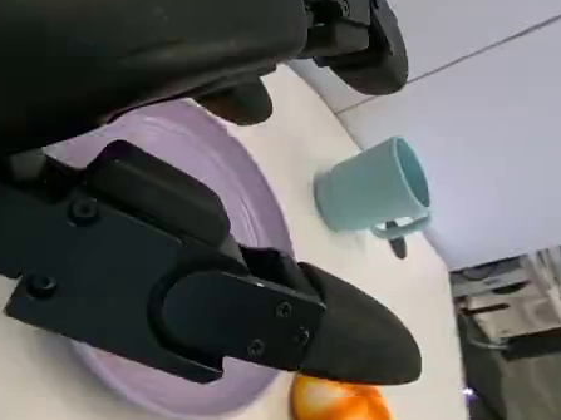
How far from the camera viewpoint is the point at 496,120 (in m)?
0.578

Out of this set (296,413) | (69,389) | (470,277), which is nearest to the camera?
(69,389)

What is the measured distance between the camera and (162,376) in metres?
0.281

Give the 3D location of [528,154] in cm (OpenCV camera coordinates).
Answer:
(31.7, -7.0, 60.6)

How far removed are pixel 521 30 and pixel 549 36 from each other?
0.029 metres

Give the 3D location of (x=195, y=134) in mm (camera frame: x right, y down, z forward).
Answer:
(-61, -55, 360)

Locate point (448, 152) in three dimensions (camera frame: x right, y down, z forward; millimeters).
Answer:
(221, -76, 635)

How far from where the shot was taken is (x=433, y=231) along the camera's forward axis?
76.7 centimetres

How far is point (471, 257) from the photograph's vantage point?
796 millimetres

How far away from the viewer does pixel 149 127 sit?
0.333 meters

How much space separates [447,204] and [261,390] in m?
0.490

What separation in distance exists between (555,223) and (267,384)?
0.557 meters

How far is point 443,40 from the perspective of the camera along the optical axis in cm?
51.4

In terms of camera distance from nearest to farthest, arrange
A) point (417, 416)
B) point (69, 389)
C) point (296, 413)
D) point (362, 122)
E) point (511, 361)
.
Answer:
point (69, 389) → point (296, 413) → point (417, 416) → point (362, 122) → point (511, 361)

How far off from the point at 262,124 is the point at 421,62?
0.205 meters

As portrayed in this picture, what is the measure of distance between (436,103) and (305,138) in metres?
0.170

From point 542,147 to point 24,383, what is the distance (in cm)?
59.1

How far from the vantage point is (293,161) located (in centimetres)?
50.4

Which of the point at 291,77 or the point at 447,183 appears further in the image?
the point at 447,183

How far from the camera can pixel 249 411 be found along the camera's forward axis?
33.4cm

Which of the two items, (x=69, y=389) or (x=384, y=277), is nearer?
(x=69, y=389)

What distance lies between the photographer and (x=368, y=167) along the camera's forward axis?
0.473 m
